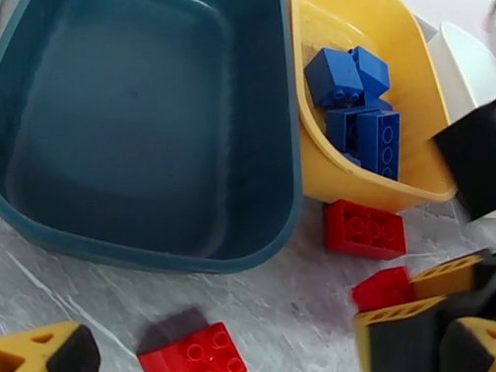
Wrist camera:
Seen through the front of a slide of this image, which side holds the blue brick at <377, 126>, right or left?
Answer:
right
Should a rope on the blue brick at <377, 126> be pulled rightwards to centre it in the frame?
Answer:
no
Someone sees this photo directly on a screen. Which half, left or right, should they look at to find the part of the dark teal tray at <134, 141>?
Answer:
left
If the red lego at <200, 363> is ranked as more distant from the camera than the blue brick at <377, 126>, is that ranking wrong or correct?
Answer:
wrong
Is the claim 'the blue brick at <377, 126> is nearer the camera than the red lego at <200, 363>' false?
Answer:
yes
